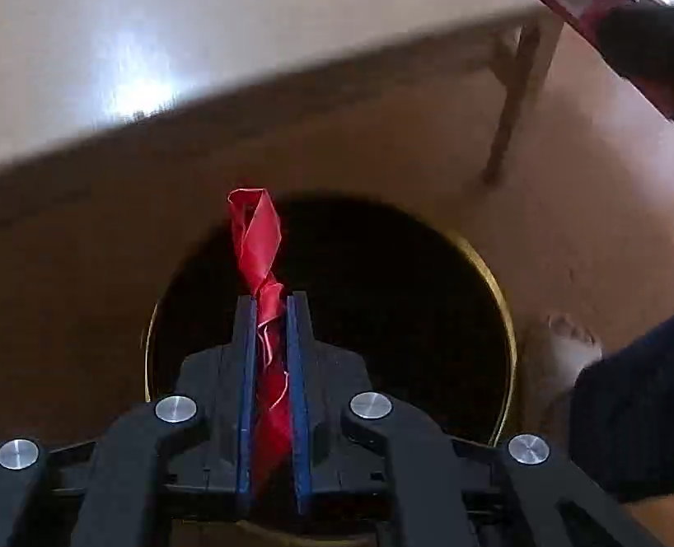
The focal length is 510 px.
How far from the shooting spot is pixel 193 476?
0.071 m

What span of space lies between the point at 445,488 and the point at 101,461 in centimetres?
5.0

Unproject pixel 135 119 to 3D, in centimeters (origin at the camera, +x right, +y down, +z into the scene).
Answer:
(-6.2, -4.7, 14.2)

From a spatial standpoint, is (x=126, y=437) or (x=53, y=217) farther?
(x=53, y=217)

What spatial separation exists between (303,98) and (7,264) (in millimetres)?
550

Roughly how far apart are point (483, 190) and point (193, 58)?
61.0 centimetres

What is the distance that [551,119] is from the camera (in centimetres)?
78.7

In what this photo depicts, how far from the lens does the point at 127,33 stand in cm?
15.4

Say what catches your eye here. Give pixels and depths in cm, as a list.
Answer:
- gold-rimmed bin [506, 334]: 34.4 cm
- twisted red wrapper [263, 250]: 12.8 cm

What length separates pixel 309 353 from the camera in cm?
10.0

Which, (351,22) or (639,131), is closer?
(351,22)

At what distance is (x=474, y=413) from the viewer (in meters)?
0.356

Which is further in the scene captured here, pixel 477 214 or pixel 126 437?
pixel 477 214

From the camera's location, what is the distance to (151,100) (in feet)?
0.474

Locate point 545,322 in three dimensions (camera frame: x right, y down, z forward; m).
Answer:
(0.271, 0.071, 0.620)

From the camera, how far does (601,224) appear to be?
71.8 centimetres

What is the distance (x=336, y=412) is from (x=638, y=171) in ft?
2.957

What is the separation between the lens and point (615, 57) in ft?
0.351
